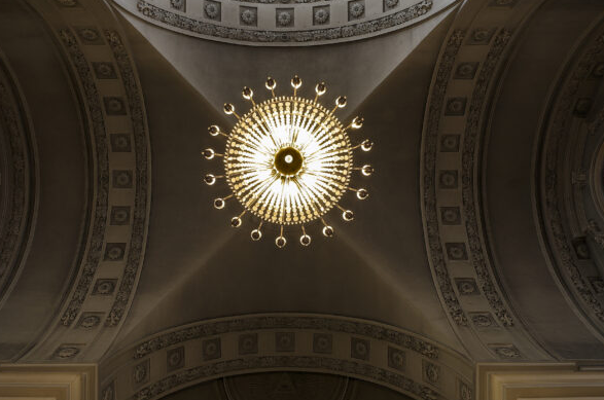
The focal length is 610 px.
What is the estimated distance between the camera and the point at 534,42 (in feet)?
31.6

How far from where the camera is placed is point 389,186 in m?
10.9

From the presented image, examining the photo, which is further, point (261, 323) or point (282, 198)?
point (261, 323)

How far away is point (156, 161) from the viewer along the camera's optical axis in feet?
35.0

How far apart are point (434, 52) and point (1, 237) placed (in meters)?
7.96

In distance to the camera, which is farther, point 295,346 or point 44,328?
point 295,346

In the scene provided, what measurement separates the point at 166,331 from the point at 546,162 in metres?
7.29

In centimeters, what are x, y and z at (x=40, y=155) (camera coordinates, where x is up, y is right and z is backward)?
(78, -459, -1056)

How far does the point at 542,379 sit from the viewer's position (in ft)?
27.9

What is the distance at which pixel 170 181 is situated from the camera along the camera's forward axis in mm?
10756

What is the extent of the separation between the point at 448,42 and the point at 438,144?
1.95 meters

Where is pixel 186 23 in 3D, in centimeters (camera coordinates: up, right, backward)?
(293, -191, -990)

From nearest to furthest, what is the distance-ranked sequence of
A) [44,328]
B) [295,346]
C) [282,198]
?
[282,198]
[44,328]
[295,346]

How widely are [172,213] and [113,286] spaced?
158cm

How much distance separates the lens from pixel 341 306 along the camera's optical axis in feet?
36.9

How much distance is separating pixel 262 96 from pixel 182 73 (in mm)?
1532

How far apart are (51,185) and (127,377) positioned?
358 cm

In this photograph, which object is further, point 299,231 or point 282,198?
point 299,231

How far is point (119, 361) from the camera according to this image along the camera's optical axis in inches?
383

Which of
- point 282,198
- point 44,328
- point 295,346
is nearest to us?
point 282,198

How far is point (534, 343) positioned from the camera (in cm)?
940

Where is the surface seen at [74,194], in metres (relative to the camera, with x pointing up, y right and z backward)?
(0.10, -4.03, -10.71)

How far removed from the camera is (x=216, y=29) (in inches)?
402
